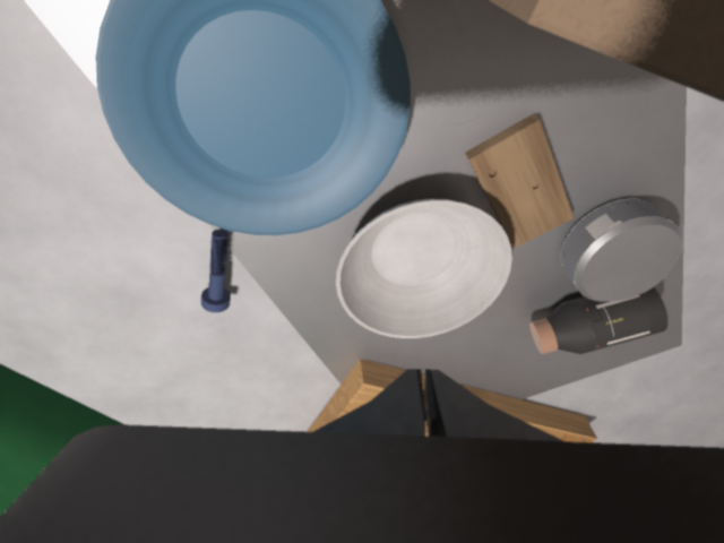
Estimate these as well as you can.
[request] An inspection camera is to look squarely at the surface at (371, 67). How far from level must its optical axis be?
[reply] Roughly 71 deg.
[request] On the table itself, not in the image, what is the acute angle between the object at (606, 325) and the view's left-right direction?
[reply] Roughly 17 deg.
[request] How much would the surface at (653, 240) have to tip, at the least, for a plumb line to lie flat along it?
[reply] Roughly 90 deg.
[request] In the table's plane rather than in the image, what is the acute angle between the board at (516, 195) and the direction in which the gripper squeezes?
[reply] Roughly 60 deg.
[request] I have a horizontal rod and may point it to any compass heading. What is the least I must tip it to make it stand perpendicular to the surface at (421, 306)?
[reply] Roughly 42 deg.
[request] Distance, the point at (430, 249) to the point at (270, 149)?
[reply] Roughly 148 mm.
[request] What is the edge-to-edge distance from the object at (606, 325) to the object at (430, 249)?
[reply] Roughly 72 mm.
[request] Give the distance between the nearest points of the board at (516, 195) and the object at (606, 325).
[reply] Roughly 86 mm.
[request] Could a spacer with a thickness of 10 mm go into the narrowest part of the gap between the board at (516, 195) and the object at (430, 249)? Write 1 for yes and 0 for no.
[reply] 1
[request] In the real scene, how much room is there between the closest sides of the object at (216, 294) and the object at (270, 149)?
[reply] Roughly 8 mm.
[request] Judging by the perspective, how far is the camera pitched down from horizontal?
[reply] Roughly 50 deg.
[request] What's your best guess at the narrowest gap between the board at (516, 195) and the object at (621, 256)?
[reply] Roughly 12 mm.
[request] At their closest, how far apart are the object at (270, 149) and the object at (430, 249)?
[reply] Roughly 14 mm.
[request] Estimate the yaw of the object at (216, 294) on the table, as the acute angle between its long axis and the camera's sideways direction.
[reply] Roughly 76 deg.
